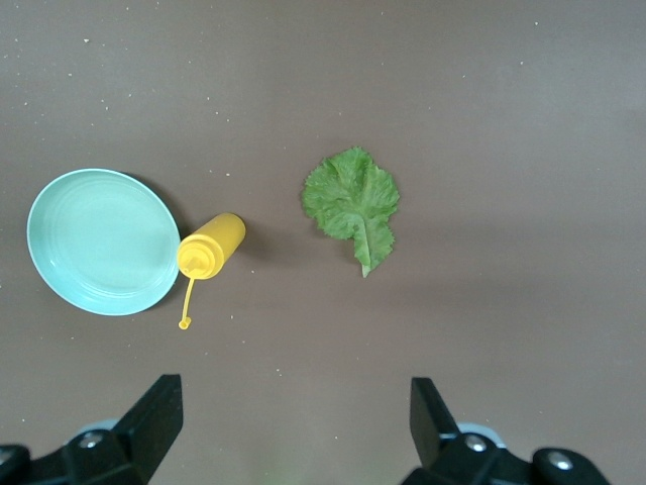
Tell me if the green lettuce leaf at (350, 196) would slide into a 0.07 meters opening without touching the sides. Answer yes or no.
no
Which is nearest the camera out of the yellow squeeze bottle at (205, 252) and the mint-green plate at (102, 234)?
the yellow squeeze bottle
